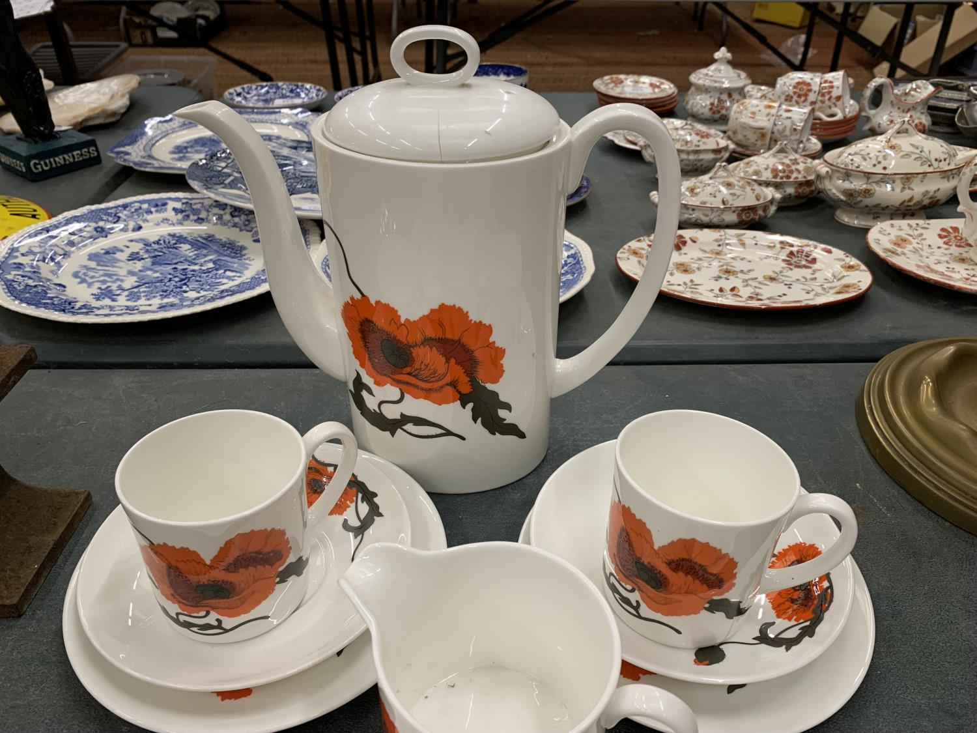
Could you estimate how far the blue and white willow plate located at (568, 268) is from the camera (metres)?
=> 0.703
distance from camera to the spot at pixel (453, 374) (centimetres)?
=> 46.9
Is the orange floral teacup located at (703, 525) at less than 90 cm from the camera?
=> Yes
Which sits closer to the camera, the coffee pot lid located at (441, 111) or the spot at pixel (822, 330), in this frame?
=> coffee pot lid located at (441, 111)
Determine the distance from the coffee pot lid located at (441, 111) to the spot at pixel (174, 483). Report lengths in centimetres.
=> 20.9
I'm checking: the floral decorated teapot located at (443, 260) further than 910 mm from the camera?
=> No
